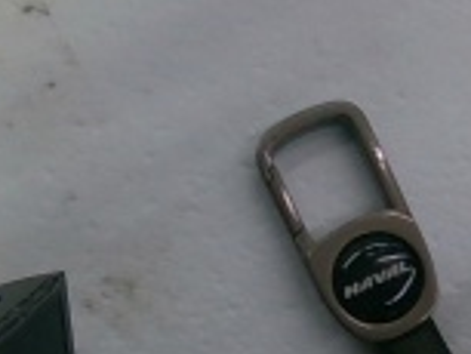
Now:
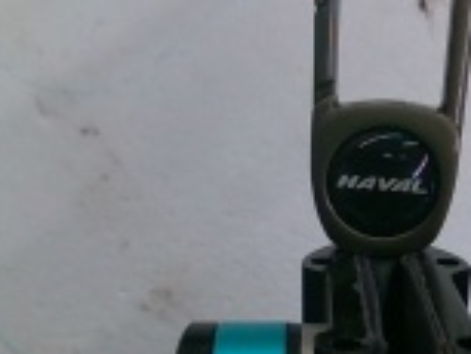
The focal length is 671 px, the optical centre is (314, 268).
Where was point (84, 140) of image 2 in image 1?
[26, 22]
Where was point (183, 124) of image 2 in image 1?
[186, 9]
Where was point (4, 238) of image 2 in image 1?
out of view
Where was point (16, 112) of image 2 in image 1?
out of view
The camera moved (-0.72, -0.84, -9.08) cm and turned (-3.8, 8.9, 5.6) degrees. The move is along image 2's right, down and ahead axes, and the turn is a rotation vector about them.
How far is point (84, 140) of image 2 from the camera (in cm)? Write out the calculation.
In image 1: (26, 22)
Lens distortion: small
Without the rotation = (26, 22) rotated by (3.8, -8.9, -5.6) degrees = (-146, -16)
Shift in x = -146 − 84 = -230 px
Pixels from centre = -146 − 314 = -460 px
Depth = (focal length × move right − pixels from centre × move ahead) ÷ shift = (671 × (-0.72) − (-460) × (-9.08)) ÷ (-230) = (-483.12 − 4176.8) ÷ (-230) = -4659.92 ÷ (-230) = 20.3 cm
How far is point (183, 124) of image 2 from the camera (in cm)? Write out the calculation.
In image 1: (186, 9)
Lens distortion: small
Without the rotation = (186, 9) rotated by (3.8, -8.9, -5.6) degrees = (39, -37)
Shift in y = -37 − 124 = -161 px
Pixels from centre = -37 − 268 = -305 px
Depth = (focal length × move down − pixels from centre × move ahead) ÷ shift = (671 × (-0.84) − (-305) × (-9.08)) ÷ (-161) = (-563.64 − 2769.4) ÷ (-161) = -3333.04 ÷ (-161) = 20.7 cm
